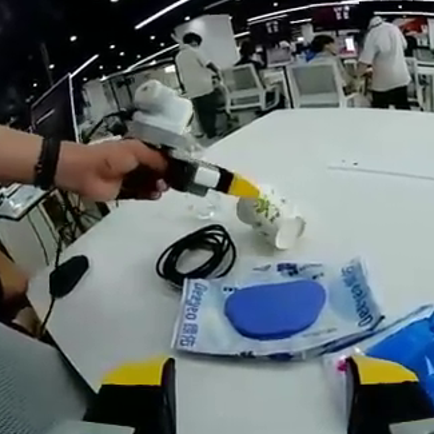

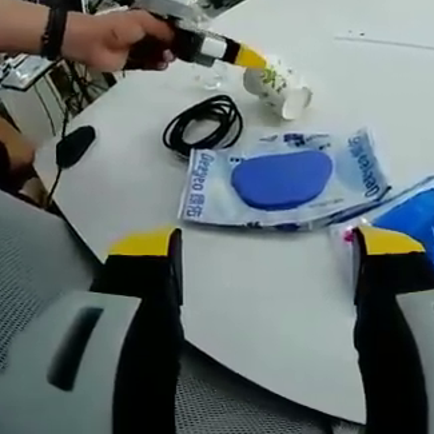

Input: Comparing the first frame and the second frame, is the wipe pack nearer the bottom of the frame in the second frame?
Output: no
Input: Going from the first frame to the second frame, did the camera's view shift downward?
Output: yes
